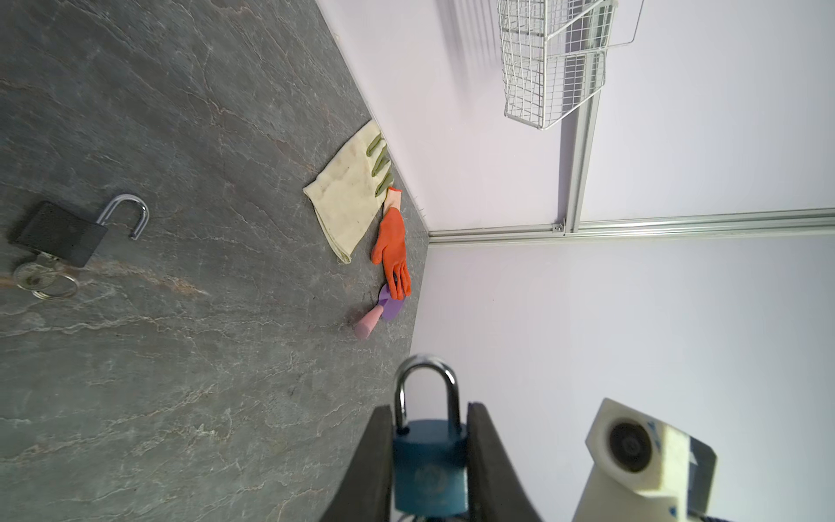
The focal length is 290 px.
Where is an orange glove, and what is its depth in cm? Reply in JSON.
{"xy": [389, 249], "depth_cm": 59.1}
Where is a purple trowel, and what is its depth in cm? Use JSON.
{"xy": [387, 309], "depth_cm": 58.9}
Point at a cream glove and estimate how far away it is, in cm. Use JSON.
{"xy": [346, 192], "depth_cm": 46.5}
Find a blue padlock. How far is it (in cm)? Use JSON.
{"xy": [430, 443], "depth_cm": 8.1}
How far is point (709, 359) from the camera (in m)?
0.590
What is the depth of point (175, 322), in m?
0.250
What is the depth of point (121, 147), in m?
0.220
